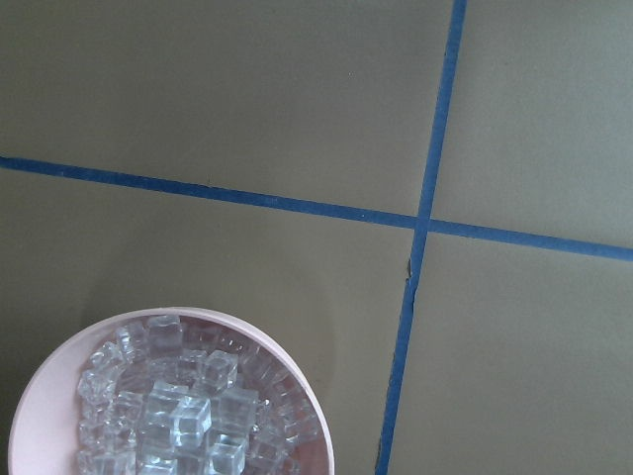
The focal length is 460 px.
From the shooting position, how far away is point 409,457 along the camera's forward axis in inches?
14.94

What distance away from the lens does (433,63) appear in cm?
35.5

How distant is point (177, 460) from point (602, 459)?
13.41 inches

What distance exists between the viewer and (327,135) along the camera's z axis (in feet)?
1.183

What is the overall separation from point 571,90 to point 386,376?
26.9 cm

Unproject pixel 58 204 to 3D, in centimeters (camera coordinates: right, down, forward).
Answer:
(-20.9, -2.6, 36.8)

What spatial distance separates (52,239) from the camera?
0.371 m

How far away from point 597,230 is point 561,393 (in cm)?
13.6

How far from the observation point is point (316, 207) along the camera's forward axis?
1.199 feet

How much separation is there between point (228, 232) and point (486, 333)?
0.224m

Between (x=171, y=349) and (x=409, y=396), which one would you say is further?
(x=409, y=396)

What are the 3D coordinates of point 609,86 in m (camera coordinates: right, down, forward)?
(0.227, -0.116, 0.354)

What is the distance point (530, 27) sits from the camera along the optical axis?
1.152 feet

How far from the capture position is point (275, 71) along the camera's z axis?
0.358 meters

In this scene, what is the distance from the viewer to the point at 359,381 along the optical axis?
37.5 cm

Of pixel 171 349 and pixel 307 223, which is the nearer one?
pixel 171 349

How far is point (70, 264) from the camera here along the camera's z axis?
37.2 centimetres

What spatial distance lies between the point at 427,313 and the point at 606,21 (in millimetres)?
265

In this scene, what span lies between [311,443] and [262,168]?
0.207 m

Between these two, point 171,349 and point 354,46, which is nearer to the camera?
point 171,349

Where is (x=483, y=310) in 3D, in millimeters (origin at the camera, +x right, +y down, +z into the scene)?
(134, 60, 369)
